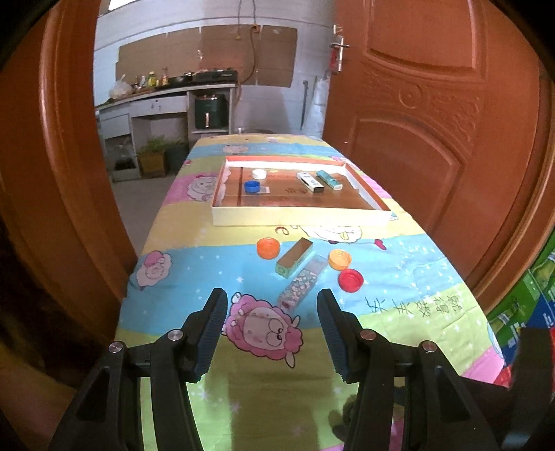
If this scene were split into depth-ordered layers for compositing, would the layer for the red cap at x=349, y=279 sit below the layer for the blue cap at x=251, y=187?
No
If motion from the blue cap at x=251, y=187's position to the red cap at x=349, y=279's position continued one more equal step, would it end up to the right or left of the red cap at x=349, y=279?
Right
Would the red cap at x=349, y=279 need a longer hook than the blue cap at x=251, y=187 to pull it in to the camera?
No
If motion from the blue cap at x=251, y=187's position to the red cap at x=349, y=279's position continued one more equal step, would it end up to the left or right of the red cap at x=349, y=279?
Right
